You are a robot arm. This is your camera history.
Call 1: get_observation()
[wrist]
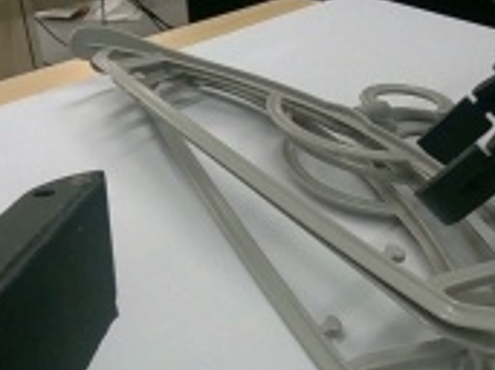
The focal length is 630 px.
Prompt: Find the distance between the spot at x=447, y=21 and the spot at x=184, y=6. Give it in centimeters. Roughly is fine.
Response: 144

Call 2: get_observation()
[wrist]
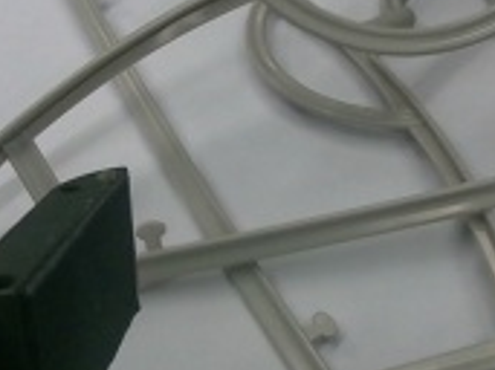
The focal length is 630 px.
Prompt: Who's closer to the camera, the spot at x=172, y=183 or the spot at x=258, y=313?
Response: spot at x=258, y=313

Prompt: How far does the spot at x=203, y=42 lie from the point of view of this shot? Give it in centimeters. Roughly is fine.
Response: 31

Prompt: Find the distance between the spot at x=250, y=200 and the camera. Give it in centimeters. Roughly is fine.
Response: 25

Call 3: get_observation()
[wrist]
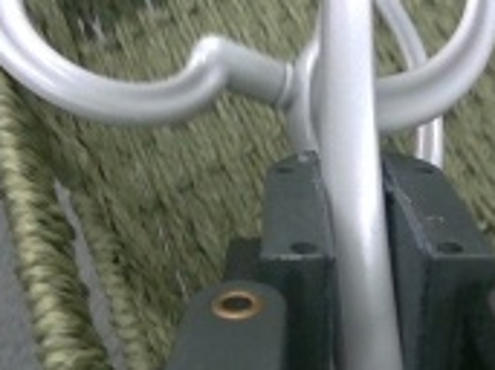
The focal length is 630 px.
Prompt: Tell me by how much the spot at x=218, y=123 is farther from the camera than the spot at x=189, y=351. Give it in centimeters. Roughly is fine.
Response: 19

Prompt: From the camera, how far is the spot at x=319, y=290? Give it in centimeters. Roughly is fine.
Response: 8

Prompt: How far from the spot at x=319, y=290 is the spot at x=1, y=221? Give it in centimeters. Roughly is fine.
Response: 109

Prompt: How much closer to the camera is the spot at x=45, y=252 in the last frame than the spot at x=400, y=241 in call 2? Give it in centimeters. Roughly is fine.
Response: 10

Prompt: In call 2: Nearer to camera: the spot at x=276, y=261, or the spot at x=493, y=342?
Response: spot at x=493, y=342

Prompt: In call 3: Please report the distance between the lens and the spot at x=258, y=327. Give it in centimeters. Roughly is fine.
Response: 7

